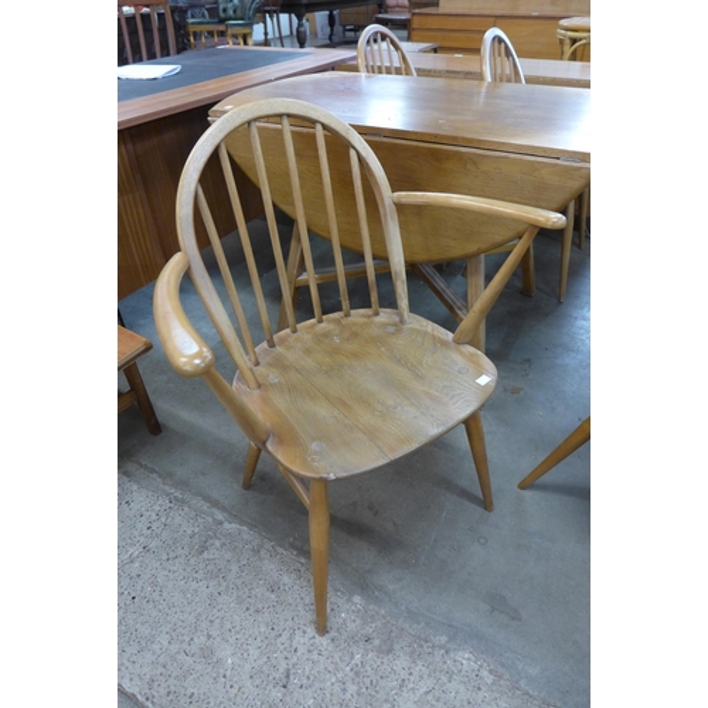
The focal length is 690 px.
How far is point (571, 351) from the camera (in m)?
1.818
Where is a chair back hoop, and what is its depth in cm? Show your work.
Position in the image: (293, 190)
Edge pixels: (245, 380), (310, 105)
Span in the image = √((310 − 245)² + (380 − 105)²) = 283 px
True span ≈ 52.2 cm
Distance from the camera = focal length × true span / span in the image = 690 × 52.2 / 283 = 127.3 cm
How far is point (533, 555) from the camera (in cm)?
133.4
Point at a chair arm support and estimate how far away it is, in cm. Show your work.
Position in the image: (196, 347)
Edge pixels: (157, 278), (258, 446)
Span in the image = √((258 − 157)² + (446 − 278)²) = 196 px
True span ≈ 25.7 cm
Distance from the camera = focal length × true span / span in the image = 690 × 25.7 / 196 = 90.5 cm
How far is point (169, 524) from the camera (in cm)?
142.8
